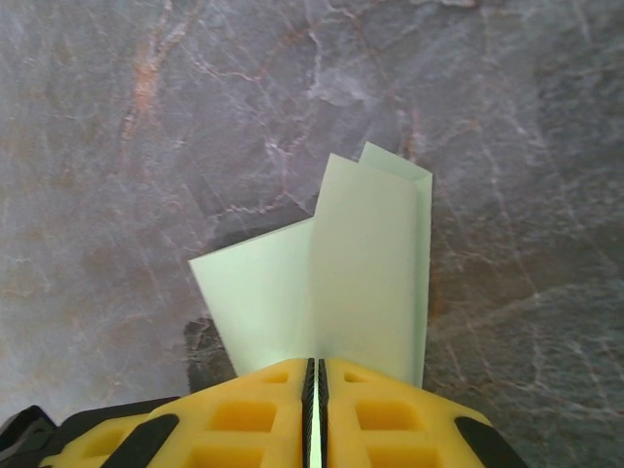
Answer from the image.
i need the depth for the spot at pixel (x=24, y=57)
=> 15 centimetres
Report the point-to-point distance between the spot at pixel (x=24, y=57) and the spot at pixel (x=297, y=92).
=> 14 centimetres
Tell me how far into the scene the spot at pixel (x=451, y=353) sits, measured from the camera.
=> 8 centimetres
